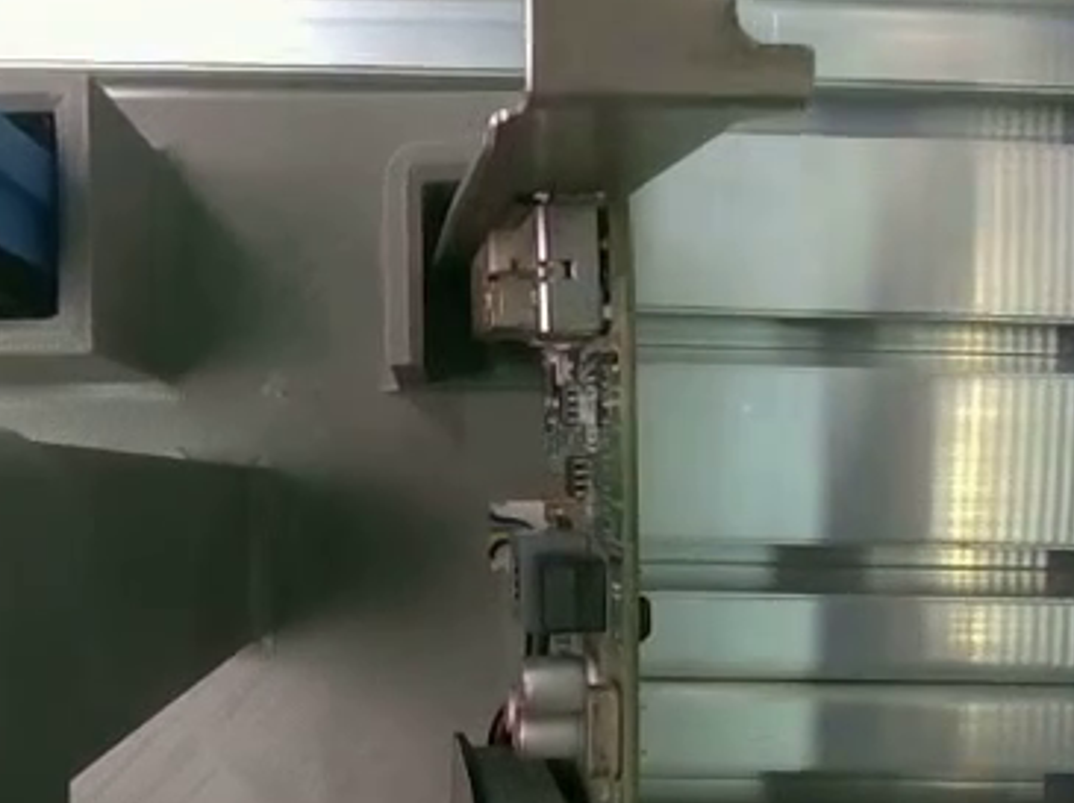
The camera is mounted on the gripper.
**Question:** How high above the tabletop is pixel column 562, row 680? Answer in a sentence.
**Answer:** Measured up from the tabletop, pixel column 562, row 680 is at 7.2 cm.

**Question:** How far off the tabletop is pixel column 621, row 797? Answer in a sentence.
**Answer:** Measured up from the tabletop, pixel column 621, row 797 is at 7.9 cm.

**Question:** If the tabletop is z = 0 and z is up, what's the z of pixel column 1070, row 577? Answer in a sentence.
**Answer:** Measured up from the tabletop, pixel column 1070, row 577 is at 0.0 cm.

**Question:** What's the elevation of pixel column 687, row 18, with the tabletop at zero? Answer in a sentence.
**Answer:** Relative to the tabletop, the height of pixel column 687, row 18 is 12.3 cm.

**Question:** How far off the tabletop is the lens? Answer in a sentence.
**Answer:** The camera is 19.7 cm above the tabletop.

